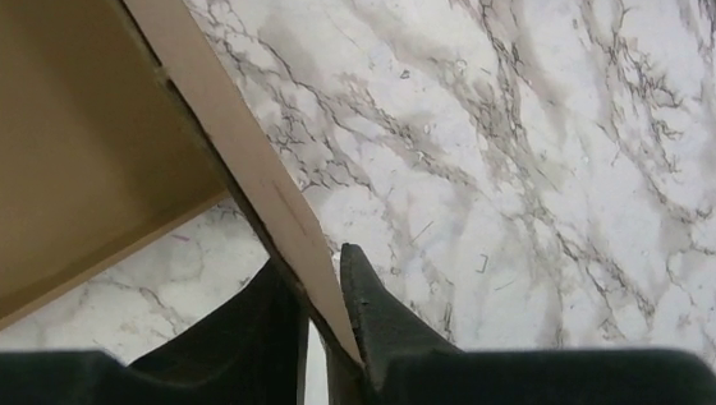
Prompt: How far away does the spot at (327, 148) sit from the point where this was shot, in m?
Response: 0.370 m

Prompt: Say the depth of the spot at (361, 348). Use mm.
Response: 82 mm

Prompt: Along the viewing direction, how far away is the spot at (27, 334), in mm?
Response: 317 mm

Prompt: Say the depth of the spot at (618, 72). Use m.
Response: 0.448 m

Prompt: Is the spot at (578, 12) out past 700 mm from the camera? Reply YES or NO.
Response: NO

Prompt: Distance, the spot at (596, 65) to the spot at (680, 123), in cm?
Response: 10.2 cm

